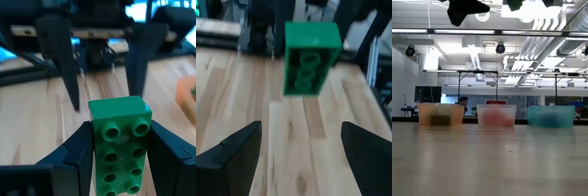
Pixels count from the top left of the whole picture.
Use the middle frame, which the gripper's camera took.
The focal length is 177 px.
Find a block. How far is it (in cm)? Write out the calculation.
Pixel: (310, 56)
Opposite edges: (285, 58), (335, 59)
Span in the image = sqrt((335 - 285)^2 + (59 - 58)^2) = 50 px
Real span: about 3.3 cm
Distance from the camera = focal length * real span / span in the image = 177 * 3.3 / 50 = 11.7 cm
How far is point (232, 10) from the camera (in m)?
2.254
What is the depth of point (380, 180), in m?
0.071
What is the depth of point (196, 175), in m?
0.041
